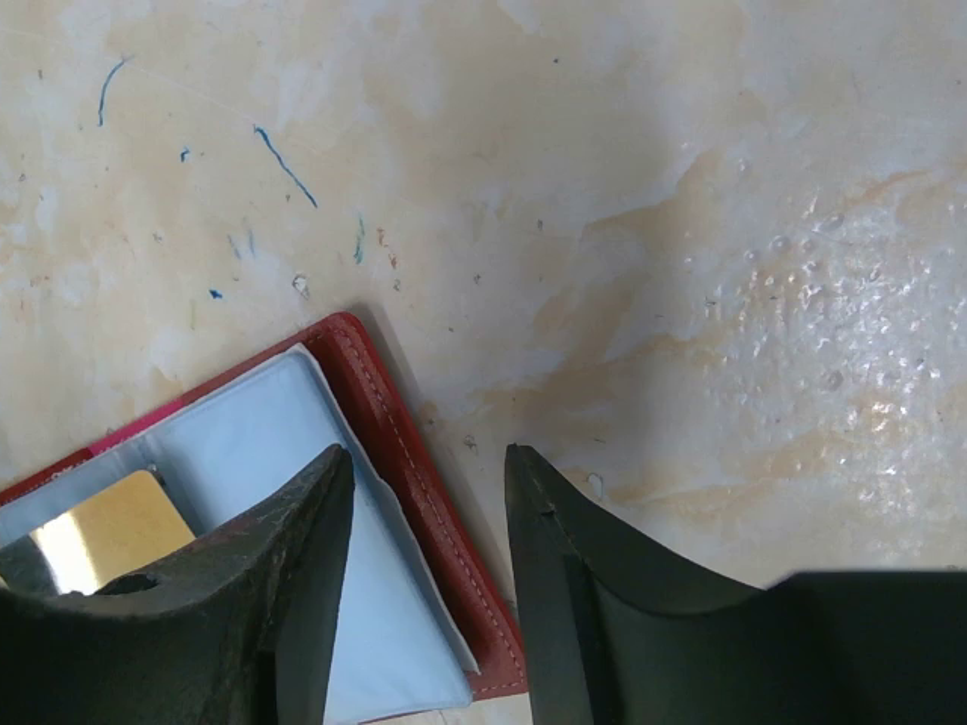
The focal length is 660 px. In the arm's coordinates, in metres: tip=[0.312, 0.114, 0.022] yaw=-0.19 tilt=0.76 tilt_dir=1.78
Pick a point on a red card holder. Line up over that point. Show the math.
Red card holder: at (334, 339)
Going straight down, the gripper lands at: (446, 444)
Offset right in the picture ≈ -0.027 m
Offset up in the picture ≈ 0.024 m
Picture right, in the arm's axes = (cos(yaw), sin(yaw)) = (cos(-0.19), sin(-0.19)) = (0.982, -0.189)
Picture up, in the arm's axes = (-sin(yaw), cos(yaw)) = (0.189, 0.982)
Move = offset right × picture right + offset up × picture up = -0.027 × (0.982, -0.189) + 0.024 × (0.189, 0.982) = (-0.022, 0.029) m
Target = tip + move = (0.312, 0.114) + (-0.022, 0.029) = (0.290, 0.143) m
Length of the move = √((-0.022)² + 0.029²) = 0.036 m
Lined up before moving (within 0.02 m)? 0.036 ≥ 0.02, so no
